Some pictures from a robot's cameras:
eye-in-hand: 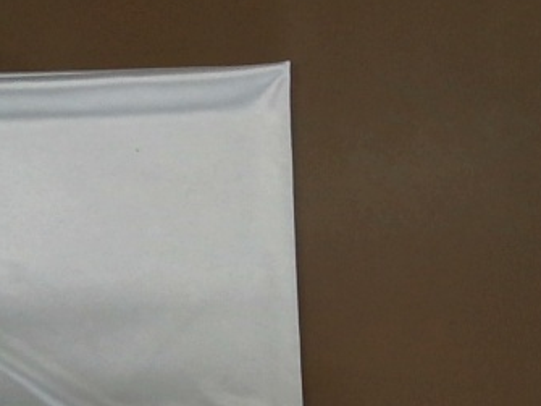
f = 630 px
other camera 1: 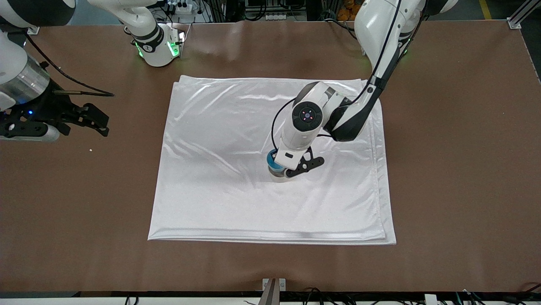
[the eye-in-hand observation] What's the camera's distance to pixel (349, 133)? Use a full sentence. The camera is separated from pixel (349, 133) by 52.1 cm.
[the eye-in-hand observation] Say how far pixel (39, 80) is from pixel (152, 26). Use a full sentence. The direct distance between pixel (39, 80) and pixel (152, 26) works out to 10.4 cm.
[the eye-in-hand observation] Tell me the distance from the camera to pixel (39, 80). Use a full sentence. The range from the camera to pixel (39, 80) is 53.2 cm.
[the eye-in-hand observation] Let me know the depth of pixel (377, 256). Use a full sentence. The camera depth at pixel (377, 256) is 51.2 cm.
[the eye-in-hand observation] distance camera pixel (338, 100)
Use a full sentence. From the lens, pixel (338, 100) is about 52.4 cm away.
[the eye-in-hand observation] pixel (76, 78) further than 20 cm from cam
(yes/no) Yes
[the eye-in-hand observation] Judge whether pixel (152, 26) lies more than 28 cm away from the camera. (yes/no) Yes
